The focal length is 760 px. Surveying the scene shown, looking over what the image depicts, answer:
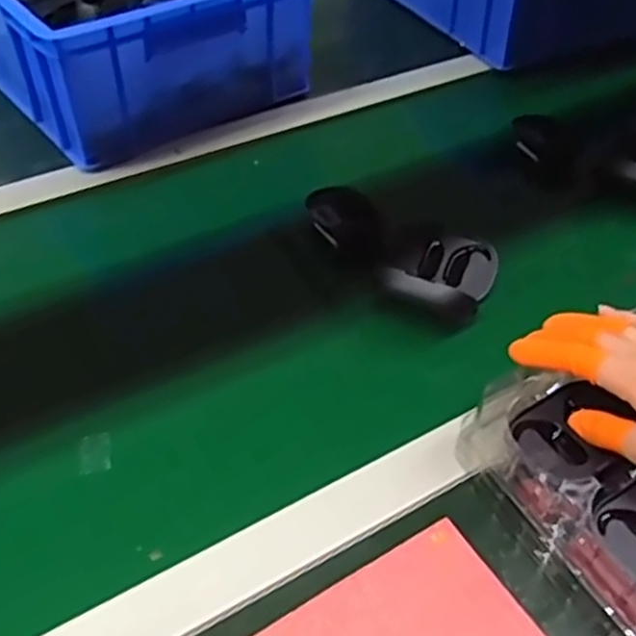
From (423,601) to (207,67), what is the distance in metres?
0.559

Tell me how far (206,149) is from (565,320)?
422 millimetres

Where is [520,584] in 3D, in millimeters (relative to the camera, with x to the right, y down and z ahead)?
(122, 160, 462)

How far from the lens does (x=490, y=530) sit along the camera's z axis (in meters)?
0.483

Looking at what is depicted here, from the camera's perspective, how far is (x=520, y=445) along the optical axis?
1.536 feet

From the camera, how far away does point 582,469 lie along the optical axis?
1.496 feet

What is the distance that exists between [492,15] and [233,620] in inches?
29.02

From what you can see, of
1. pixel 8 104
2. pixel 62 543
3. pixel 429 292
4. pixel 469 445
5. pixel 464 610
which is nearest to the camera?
pixel 464 610

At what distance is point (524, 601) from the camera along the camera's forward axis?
45.7 cm

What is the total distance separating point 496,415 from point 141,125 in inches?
18.60

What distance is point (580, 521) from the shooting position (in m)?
0.427

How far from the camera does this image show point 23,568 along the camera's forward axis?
0.620m

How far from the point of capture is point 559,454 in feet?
1.538

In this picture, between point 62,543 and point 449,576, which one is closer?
point 449,576

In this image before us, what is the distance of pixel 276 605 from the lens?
0.436 m

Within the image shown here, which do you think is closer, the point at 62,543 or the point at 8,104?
the point at 62,543

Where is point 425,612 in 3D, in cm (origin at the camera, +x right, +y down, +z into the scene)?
(6.1, 16.4, 43.3)

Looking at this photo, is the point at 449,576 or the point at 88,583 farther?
the point at 88,583

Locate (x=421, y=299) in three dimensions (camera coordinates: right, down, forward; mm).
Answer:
(81, -15, 582)

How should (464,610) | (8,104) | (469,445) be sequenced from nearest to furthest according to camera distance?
(464,610), (469,445), (8,104)

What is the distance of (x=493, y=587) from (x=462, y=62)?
67.6cm

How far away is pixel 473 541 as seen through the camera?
0.479 meters

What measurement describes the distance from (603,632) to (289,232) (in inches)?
16.18
